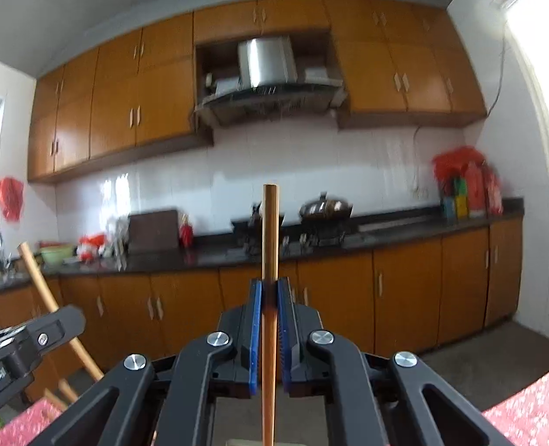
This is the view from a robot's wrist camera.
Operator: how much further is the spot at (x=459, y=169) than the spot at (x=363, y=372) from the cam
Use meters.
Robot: 1.43 meters
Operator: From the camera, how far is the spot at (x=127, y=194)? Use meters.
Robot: 1.84 meters
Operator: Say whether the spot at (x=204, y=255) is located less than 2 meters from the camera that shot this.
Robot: Yes
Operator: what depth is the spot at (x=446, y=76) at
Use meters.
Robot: 1.36 meters
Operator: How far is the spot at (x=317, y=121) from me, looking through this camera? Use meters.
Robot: 1.77 meters
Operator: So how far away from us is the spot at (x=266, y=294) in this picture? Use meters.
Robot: 0.12 meters
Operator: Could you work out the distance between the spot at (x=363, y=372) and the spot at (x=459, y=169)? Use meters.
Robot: 1.94 meters
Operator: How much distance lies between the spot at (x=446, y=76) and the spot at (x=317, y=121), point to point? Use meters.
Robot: 1.02 meters
